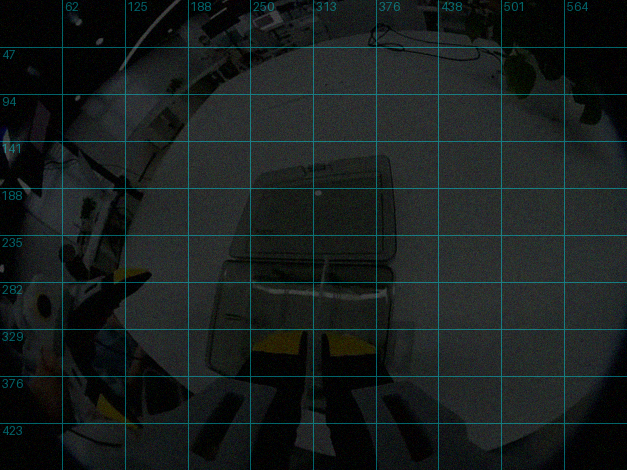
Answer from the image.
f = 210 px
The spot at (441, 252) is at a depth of 16.7 cm.
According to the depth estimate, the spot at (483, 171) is 17.4 cm from the camera.
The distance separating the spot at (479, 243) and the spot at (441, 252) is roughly 4.4 cm.
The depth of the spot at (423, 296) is 16.0 cm.
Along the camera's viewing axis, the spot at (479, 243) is 15.3 cm out.
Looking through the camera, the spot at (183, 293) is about 27.2 cm away.
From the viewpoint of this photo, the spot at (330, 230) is 19.1 cm away.
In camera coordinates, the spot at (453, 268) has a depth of 15.7 cm.
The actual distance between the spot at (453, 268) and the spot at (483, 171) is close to 13.0 cm.
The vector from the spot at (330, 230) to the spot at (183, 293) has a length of 25.1 cm.
